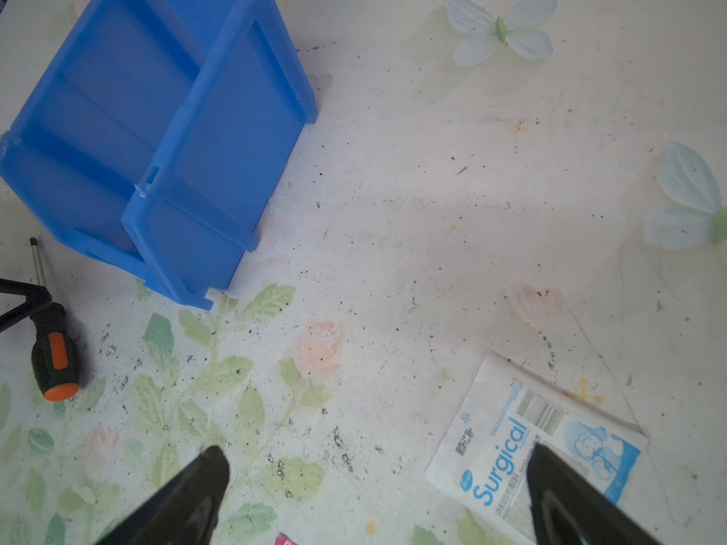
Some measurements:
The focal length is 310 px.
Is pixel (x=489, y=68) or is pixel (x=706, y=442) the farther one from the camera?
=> Pixel (x=489, y=68)
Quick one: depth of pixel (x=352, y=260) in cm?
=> 27.0 cm
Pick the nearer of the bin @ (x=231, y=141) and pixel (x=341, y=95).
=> The bin @ (x=231, y=141)
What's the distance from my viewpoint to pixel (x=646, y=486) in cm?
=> 18.1 cm
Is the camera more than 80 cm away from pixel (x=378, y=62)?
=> No
